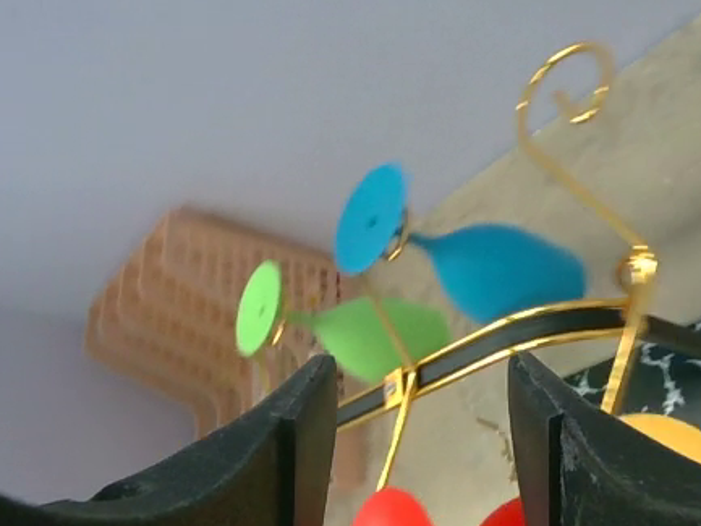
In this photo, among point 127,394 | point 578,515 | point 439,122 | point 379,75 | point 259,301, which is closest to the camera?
point 578,515

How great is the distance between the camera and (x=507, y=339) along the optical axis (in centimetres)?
28.9

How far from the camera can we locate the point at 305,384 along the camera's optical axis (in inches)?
4.67

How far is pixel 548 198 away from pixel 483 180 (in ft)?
0.364

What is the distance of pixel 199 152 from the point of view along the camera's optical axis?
0.742m

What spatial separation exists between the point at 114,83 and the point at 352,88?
0.755 feet

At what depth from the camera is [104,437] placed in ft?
3.352

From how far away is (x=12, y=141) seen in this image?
2.366ft

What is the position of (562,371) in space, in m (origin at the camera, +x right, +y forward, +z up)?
(0.204, 0.590, -0.104)

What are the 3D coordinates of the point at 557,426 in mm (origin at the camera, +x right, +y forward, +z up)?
(31, 92, -25)

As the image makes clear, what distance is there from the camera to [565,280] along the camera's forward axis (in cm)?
44.1

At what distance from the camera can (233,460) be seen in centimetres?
8.5

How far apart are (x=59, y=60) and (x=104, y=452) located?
625 millimetres

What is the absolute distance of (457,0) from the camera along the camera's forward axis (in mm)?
566

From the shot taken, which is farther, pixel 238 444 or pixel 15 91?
pixel 15 91

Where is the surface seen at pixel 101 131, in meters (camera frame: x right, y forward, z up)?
(-0.260, 0.710, 0.137)

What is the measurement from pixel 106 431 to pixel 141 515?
3.516 feet

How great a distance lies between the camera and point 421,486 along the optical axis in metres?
0.711

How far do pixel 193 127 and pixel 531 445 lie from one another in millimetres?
652

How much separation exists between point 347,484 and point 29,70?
22.37 inches

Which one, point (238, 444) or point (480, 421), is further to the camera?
point (480, 421)

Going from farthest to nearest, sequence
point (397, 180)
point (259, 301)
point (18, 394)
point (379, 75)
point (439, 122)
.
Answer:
point (18, 394)
point (439, 122)
point (379, 75)
point (259, 301)
point (397, 180)

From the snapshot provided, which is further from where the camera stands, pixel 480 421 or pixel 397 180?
pixel 480 421
